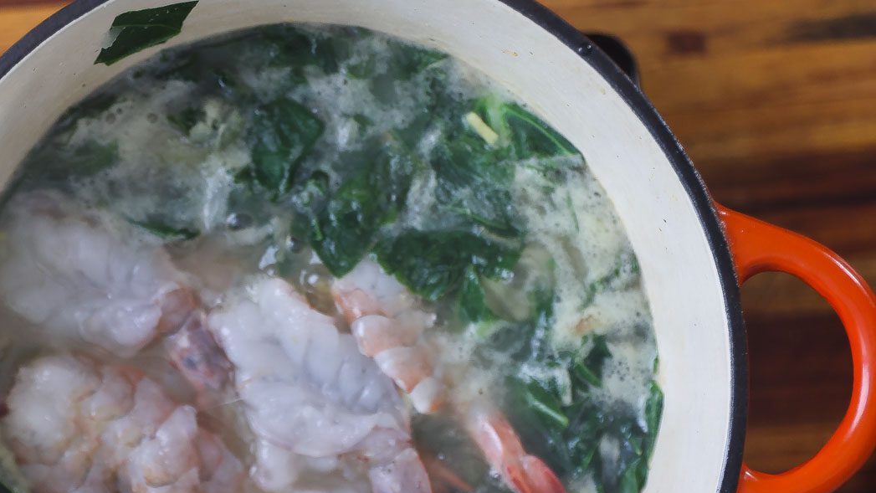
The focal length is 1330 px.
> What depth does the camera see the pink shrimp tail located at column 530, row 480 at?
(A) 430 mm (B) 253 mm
A
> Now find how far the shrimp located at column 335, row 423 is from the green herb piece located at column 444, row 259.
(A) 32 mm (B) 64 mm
B
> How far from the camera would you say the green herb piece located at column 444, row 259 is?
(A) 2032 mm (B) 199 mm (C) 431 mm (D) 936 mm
C
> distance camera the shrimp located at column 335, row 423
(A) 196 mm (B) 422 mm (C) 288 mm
B
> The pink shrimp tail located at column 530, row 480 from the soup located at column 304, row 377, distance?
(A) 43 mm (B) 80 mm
B
